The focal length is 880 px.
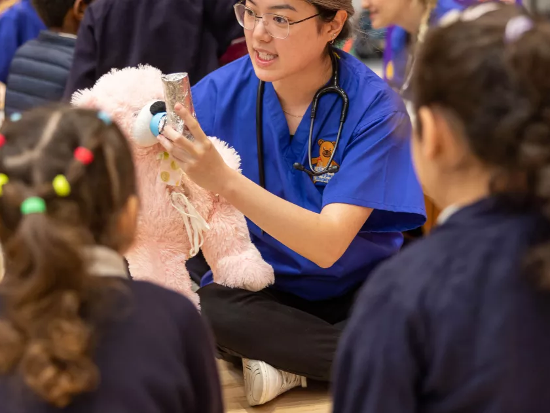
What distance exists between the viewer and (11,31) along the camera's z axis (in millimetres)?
3325

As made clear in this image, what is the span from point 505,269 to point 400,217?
3.23 feet

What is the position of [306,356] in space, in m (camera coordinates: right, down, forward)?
(0.07, 0.33, 1.92)

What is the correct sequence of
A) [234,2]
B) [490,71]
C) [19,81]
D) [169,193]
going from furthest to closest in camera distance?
[19,81], [234,2], [169,193], [490,71]

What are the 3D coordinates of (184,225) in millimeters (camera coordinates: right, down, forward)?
(-173, 37, 1698)

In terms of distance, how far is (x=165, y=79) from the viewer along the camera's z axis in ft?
4.95

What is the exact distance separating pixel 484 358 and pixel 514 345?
0.10ft

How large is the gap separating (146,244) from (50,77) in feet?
4.55

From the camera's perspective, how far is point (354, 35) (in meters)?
1.98

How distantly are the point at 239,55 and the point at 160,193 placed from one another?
1.08m

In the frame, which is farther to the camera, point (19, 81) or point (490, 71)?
point (19, 81)

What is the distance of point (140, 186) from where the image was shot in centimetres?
168

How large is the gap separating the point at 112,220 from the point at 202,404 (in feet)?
0.79

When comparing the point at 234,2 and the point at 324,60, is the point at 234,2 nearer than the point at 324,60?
No

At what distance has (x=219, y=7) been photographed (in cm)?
249

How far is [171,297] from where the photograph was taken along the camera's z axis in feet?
3.18

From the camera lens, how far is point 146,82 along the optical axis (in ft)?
5.43

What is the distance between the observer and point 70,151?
0.92 m

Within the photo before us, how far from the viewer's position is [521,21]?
850 mm

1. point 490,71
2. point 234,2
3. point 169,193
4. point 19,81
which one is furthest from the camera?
point 19,81

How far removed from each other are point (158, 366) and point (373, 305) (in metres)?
0.23

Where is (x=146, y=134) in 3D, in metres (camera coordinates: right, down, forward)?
(-0.23, -0.13, 1.60)
